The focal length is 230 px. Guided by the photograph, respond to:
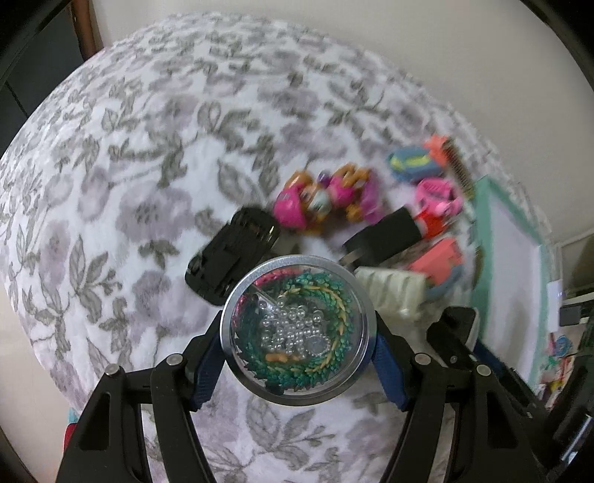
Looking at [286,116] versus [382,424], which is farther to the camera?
[286,116]

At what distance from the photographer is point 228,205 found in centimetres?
17.4

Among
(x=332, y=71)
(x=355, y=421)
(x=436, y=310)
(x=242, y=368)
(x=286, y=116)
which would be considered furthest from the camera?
(x=332, y=71)

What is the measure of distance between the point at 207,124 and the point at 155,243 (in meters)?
0.129

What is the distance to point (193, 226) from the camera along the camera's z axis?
0.165 metres

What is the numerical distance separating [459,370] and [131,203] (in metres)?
0.248

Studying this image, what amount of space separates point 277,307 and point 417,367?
6.7 cm

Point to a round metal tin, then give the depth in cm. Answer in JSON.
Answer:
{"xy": [297, 331], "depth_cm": 10.2}

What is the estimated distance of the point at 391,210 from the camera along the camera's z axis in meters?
0.202

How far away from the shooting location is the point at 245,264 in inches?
5.58

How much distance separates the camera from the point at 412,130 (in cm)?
24.5

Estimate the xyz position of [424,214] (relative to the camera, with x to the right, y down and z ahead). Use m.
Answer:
(0.122, -0.039, 0.190)

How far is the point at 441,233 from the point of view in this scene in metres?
0.209

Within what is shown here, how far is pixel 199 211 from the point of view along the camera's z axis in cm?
16.9

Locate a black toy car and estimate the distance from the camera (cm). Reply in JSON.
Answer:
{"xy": [230, 253], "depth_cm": 14.1}

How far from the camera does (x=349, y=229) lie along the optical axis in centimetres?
18.9

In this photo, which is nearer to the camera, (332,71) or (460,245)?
(460,245)

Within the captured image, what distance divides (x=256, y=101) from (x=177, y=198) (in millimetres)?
141

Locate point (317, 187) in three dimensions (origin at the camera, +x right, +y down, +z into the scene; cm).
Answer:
(1.5, -4.7, 15.5)
